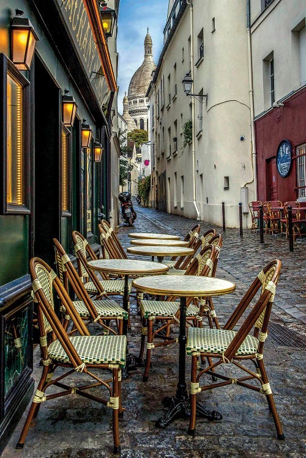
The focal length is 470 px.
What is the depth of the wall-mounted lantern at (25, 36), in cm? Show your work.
Edge pixels: (20, 9), (21, 70)
Physical size ≈ 37.8 cm
Size in pixels = √((21 − 20)² + (70 − 9)²) = 61 px
Depth = focal length × physical size / size in pixels = 470 × 37.8 / 61 = 291.2 cm
